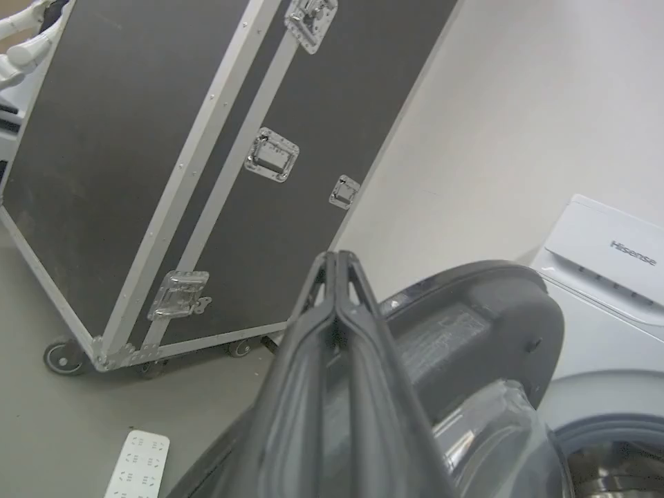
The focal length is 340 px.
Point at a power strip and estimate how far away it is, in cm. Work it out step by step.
Position in the image: (138, 474)
Edge pixels: (117, 462), (163, 473)
Apparent size = √((163 − 117)² + (473 − 462)²) = 47 px
Actual size ≈ 9.9 cm
Depth = focal length × actual size / apparent size = 340 × 9.9 / 47 = 71.6 cm
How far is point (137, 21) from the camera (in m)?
0.840
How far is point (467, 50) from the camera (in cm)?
116.0
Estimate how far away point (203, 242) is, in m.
0.805
